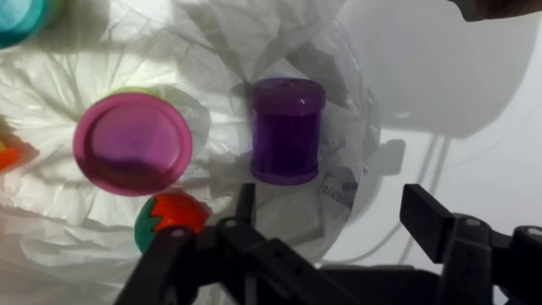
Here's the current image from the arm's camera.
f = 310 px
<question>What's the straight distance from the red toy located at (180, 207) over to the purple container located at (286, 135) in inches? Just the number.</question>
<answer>3.3</answer>
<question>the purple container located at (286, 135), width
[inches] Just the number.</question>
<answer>1.6</answer>
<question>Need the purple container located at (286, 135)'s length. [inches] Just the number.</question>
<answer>2.7</answer>
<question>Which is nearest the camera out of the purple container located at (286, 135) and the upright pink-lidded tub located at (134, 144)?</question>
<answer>upright pink-lidded tub</answer>
